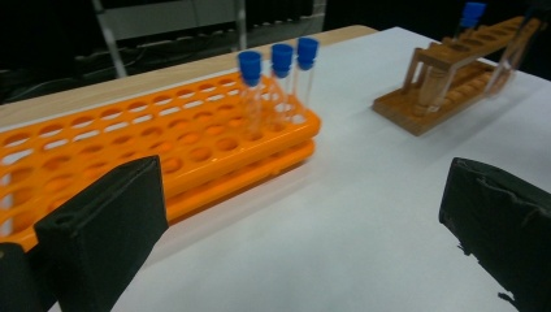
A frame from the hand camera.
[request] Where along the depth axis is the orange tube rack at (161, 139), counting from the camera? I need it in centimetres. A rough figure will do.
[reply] 22cm
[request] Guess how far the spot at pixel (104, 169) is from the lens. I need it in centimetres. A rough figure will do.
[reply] 20cm
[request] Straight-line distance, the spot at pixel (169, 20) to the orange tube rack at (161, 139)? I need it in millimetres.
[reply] 1623mm
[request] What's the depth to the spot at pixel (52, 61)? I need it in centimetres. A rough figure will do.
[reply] 139cm
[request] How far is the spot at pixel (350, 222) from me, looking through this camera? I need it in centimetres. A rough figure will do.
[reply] 23cm
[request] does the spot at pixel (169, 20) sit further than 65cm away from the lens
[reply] yes
